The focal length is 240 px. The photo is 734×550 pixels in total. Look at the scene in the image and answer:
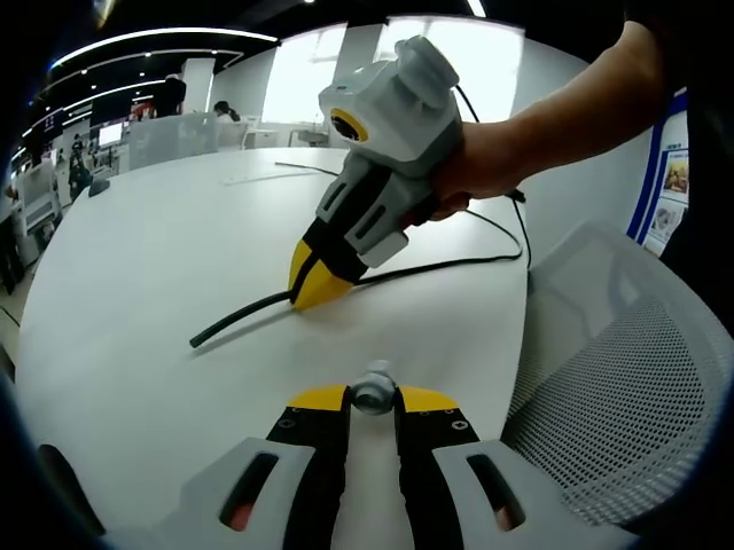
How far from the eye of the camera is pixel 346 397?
0.332 ft

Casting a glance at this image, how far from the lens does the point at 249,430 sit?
3.94 inches

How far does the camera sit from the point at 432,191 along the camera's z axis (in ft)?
0.49

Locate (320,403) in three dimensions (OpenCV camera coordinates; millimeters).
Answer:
(-20, 51, 88)

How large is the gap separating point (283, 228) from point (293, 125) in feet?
13.97

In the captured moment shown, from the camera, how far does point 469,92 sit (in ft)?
6.36

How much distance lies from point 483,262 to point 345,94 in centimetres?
32.2

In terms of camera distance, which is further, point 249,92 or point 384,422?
point 249,92

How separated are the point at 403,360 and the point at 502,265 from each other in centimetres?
28.8

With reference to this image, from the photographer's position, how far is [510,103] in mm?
1738

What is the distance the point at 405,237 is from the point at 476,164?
0.07 meters

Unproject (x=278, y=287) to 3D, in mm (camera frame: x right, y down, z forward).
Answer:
(-82, 8, 205)

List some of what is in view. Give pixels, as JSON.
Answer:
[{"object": "cable gland", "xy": [373, 389]}]

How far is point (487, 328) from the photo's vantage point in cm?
21.8

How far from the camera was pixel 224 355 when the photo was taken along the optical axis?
134mm

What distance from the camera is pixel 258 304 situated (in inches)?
6.61

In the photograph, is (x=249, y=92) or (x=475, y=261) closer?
(x=475, y=261)

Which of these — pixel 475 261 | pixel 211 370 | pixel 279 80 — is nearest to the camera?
pixel 211 370
